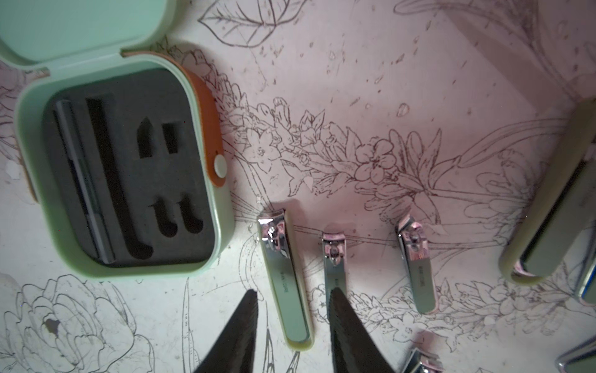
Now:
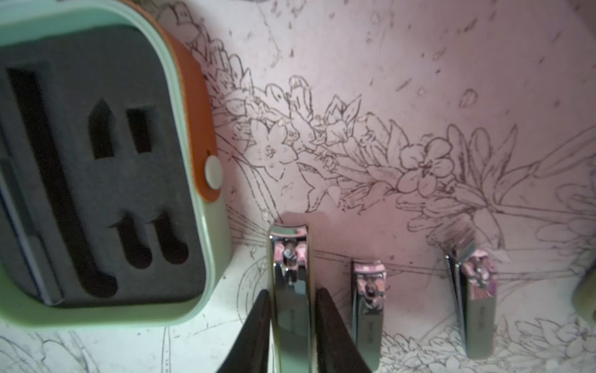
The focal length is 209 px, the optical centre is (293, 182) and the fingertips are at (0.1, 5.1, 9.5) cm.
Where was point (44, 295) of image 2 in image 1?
[103, 256]
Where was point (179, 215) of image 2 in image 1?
[196, 198]
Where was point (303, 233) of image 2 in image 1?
[282, 214]
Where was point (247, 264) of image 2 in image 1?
[246, 237]
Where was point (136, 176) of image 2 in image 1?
[166, 170]
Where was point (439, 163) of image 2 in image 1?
[385, 157]
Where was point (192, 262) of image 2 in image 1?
[205, 232]
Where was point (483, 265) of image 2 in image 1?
[417, 233]
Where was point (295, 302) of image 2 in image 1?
[283, 266]
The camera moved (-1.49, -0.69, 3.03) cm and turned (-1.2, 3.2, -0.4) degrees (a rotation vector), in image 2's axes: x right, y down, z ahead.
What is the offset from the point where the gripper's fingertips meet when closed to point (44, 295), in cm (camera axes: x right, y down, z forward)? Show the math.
In image 1: (103, 256)
Lens distortion: small
Corrected for the turn = (103, 256) rotated by (1.2, -3.2, 0.4) degrees = (82, 254)
Parallax in y = 254 − 295 = -41 px
Pixels from centre = 254 − 182 = 72 px
Depth = (focal length × move down − pixels from centre × move ahead) / parallax = (209 × (-0.69) − 72 × 3.03) / (-41) = (-144.21 − 218.16) / (-41) = -362.37 / (-41) = 8.8 cm
Right of the camera ≈ -10.5 cm
Down from the camera ≈ 4.5 cm
From the fingertips = (right, down, depth) − fingertips = (-10.5, 4.5, 8.8) − (0.1, 5.1, 9.5) = (-10.6, -0.6, -0.7) cm
Between the fingers? no
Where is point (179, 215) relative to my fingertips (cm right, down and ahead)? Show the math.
In image 1: (196, 198)
Lens distortion: small
Corrected for the turn = (196, 198) rotated by (1.2, -3.2, 0.4) degrees = (181, 193)
Parallax in y = 193 − 215 = -22 px
Pixels from centre = 193 − 182 = 11 px
Depth = (focal length × move down − pixels from centre × move ahead) / parallax = (209 × (-0.69) − 11 × 3.03) / (-22) = (-144.21 − 33.33) / (-22) = -177.54 / (-22) = 8.1 cm
Right of the camera = (x − centre x) × depth / focal length = (179 − 293) × 8.1 / 209 = -4.4 cm
Down from the camera = (y − centre y) × depth / focal length = (215 − 182) × 8.1 / 209 = 1.3 cm
From the fingertips = (right, down, depth) − fingertips = (-4.4, 1.3, 8.1) − (0.1, 5.1, 9.5) = (-4.5, -3.8, -1.4) cm
Between the fingers? no
